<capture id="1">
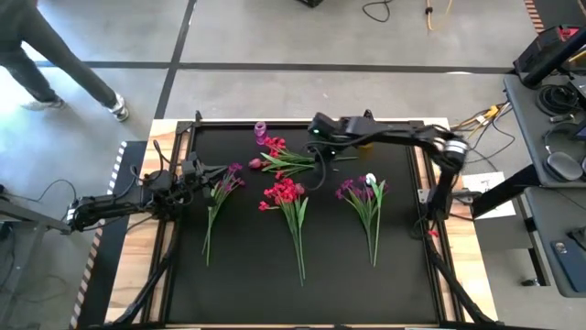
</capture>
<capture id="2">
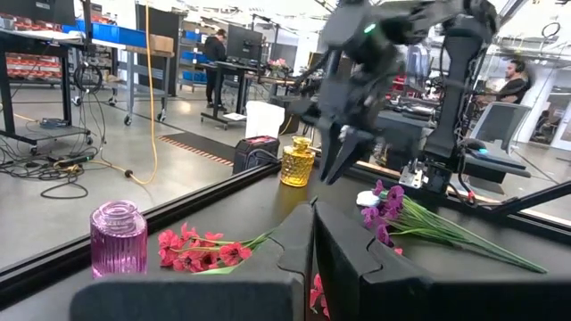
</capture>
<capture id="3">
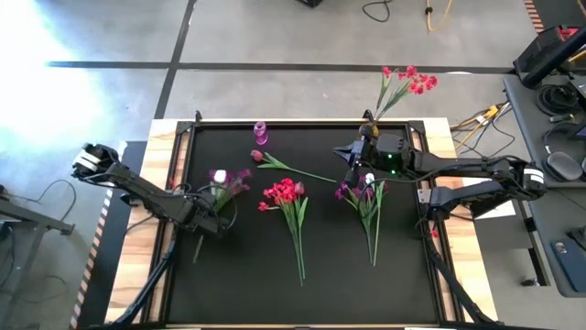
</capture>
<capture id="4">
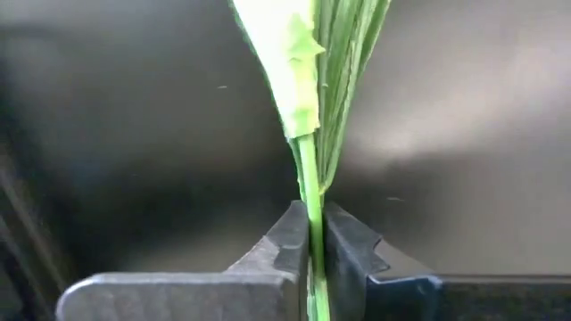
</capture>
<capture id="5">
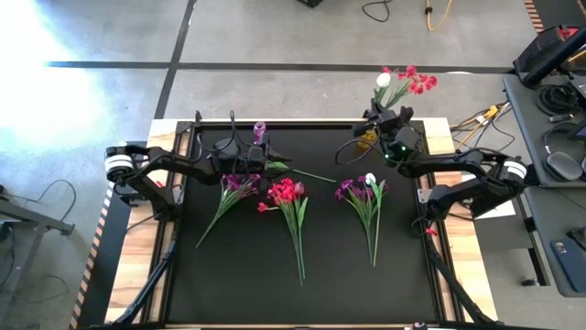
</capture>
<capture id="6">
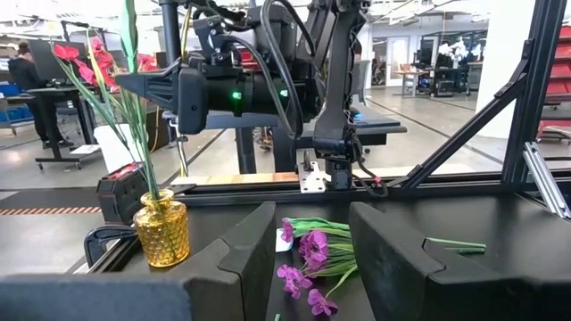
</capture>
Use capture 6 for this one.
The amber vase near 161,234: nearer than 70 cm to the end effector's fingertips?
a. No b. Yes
b

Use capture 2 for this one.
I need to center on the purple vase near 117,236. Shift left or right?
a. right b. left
b

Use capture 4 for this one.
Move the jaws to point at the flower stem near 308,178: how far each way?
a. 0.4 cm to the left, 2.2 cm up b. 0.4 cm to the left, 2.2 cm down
a

